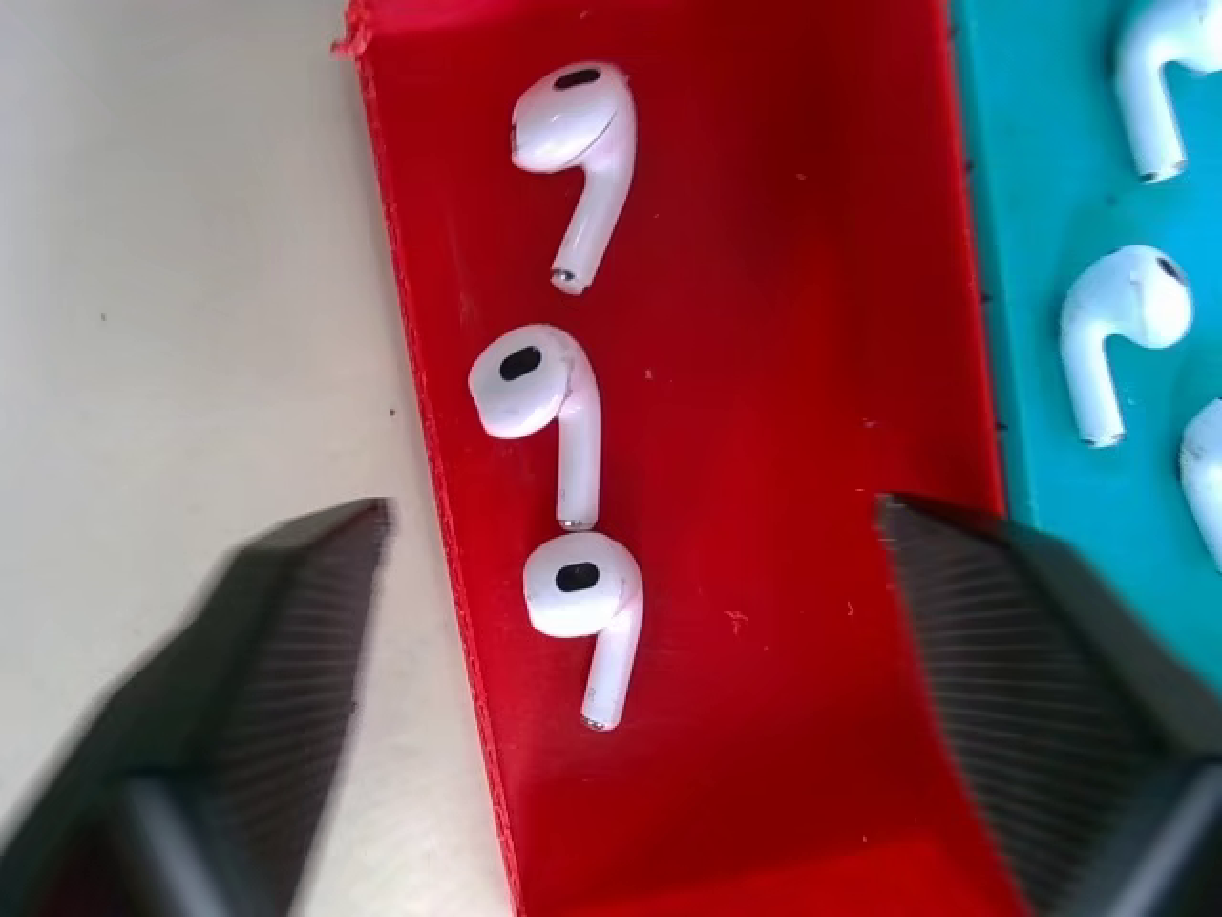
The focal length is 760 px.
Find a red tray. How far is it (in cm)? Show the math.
Location: (812, 400)
Endpoints: (436, 487), (992, 422)
Size in the image = sqrt((992 - 436)^2 + (487 - 422)^2) = 560 px
Physical size: about 8.3 cm
Distance = focal length * physical size / size in the image = 760 * 8.3 / 560 = 11.3 cm
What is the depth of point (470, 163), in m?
0.119
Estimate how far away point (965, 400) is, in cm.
10.5
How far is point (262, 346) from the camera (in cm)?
12.6
